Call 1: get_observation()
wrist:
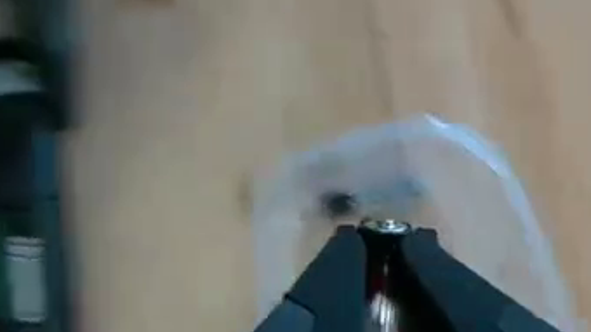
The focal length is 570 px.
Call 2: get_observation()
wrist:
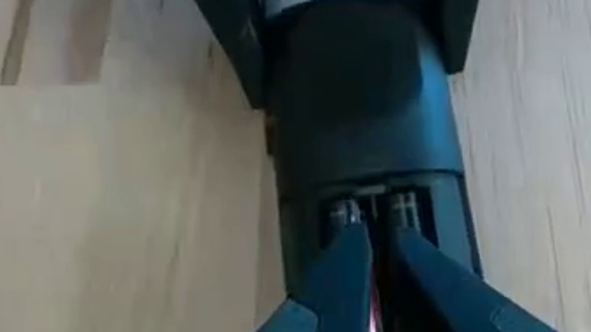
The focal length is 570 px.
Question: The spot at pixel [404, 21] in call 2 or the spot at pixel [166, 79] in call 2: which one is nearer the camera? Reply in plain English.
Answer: The spot at pixel [404, 21] in call 2 and the spot at pixel [166, 79] in call 2 differ in depth, and the closer of them is the spot at pixel [404, 21] in call 2.

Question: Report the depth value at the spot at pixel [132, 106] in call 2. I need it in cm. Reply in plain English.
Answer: Relative to the camera, the spot at pixel [132, 106] in call 2 sits at a depth of 14.8 centimetres.

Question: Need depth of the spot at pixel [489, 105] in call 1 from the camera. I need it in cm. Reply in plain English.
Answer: The distance from the camera to the spot at pixel [489, 105] in call 1 is 25.1 centimetres.

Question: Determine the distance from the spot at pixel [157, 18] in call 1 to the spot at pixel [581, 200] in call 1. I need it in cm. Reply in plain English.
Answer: Measured in 3D, the distance from the spot at pixel [157, 18] in call 1 to the spot at pixel [581, 200] in call 1 is 20.7 centimetres.

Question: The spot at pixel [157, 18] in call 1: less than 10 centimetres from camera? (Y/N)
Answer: N

